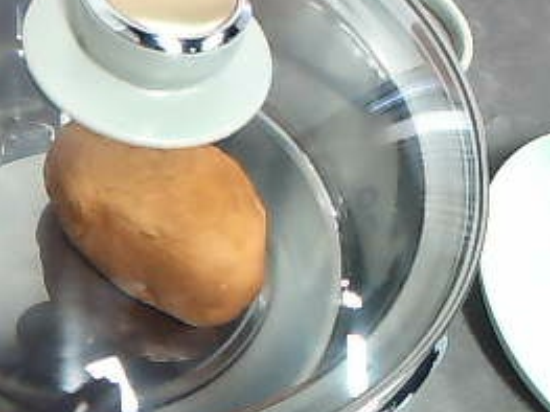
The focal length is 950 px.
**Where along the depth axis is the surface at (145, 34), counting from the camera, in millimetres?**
260

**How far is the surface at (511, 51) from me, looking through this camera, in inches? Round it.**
23

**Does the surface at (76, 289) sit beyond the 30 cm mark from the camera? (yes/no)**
yes

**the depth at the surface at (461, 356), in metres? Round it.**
0.46

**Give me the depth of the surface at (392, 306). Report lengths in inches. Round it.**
13

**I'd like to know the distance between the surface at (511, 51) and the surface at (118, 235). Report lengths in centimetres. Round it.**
34

